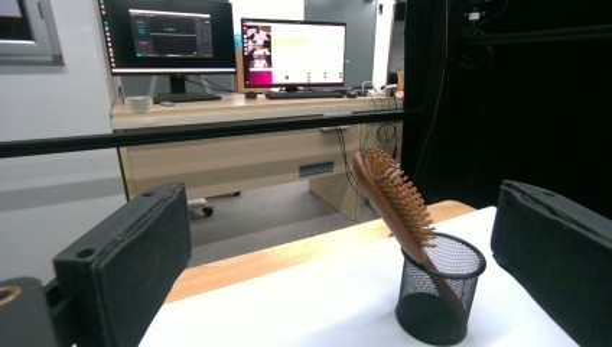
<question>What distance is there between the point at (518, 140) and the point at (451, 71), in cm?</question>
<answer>42.3 cm</answer>
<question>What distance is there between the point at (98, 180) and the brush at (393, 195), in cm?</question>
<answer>129.4 cm</answer>
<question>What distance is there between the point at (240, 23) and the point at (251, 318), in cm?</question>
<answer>159.8 cm</answer>
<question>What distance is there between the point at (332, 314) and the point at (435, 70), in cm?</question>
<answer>133.2 cm</answer>
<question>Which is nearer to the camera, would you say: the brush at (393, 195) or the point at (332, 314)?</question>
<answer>The brush at (393, 195)</answer>
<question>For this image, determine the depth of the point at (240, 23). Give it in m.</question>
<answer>1.633 m</answer>
